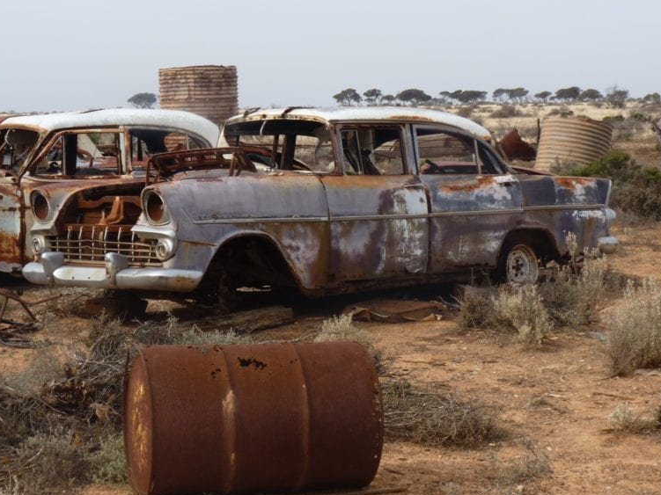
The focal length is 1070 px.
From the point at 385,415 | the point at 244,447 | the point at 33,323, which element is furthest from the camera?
the point at 33,323

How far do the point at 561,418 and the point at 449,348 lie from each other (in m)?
1.86

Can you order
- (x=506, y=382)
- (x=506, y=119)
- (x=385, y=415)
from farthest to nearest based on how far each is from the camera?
(x=506, y=119)
(x=506, y=382)
(x=385, y=415)

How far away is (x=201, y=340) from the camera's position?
263 inches

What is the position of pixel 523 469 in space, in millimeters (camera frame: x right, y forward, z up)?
(892, 4995, -1026)

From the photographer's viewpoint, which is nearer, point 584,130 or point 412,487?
point 412,487

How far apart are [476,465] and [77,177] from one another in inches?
213

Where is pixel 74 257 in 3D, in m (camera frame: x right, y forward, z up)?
(-2.01, 8.32, -0.08)

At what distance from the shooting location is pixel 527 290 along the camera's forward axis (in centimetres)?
844

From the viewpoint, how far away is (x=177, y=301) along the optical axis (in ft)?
27.8

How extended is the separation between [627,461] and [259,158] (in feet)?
16.0

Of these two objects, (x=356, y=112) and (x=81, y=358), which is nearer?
(x=81, y=358)

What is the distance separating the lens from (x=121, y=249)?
8018mm

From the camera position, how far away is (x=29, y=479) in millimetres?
4703

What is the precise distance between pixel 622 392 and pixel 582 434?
0.98m

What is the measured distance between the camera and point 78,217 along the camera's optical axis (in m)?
8.60

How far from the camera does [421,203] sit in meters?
8.81

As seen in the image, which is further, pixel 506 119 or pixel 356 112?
pixel 506 119

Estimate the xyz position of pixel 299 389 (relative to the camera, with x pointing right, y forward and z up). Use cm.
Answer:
(-13, 449, -60)

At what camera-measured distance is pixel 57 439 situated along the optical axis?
504 centimetres

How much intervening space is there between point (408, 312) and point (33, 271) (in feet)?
10.1

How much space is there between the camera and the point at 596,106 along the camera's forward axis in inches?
2539

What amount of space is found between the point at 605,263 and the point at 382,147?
233cm
